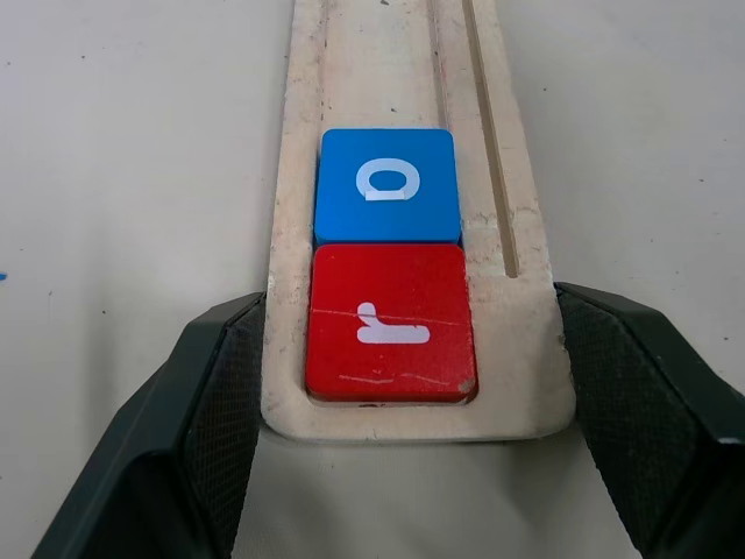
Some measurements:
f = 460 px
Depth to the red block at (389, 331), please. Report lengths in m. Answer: 0.090 metres.
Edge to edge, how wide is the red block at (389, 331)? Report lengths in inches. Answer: 1.2 inches.
